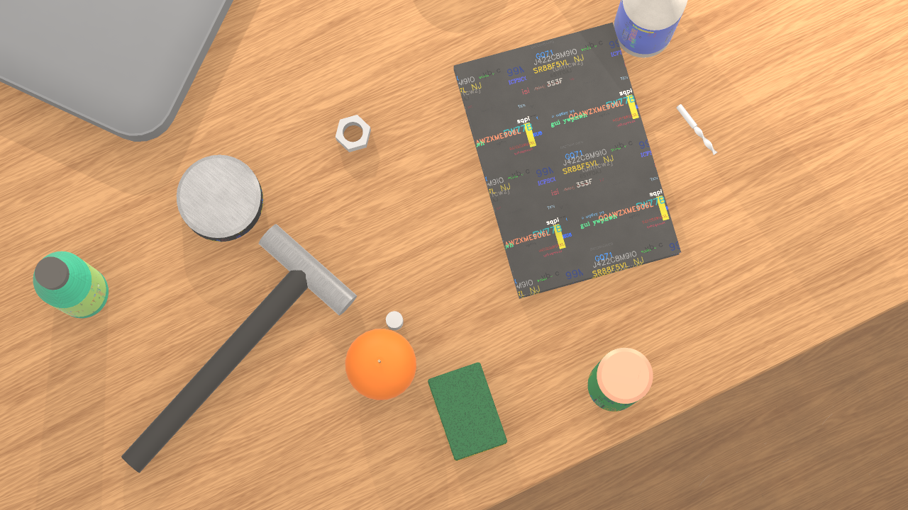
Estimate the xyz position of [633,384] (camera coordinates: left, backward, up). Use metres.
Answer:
(-0.168, -1.802, -0.122)

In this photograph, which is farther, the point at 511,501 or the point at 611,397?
the point at 511,501

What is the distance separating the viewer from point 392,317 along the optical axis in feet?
6.31

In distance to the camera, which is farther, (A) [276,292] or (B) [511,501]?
(B) [511,501]

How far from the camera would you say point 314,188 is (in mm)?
1964

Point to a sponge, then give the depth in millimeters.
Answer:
[467, 411], 1906 millimeters

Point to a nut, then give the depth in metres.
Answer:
(350, 122), 1.960 metres

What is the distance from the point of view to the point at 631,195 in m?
1.95

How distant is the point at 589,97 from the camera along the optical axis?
1960 mm

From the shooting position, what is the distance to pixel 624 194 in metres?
1.95

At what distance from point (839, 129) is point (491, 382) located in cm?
44.3

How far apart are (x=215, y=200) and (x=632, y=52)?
453 mm

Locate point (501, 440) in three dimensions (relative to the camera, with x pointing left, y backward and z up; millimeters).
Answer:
(-47, -1902, -185)

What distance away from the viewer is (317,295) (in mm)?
1934

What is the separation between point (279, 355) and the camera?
76.39 inches

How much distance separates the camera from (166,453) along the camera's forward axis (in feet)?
6.32

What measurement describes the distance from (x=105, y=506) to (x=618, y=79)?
2.213ft

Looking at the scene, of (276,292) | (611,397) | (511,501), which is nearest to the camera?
(611,397)

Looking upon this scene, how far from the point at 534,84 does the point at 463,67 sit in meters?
0.07
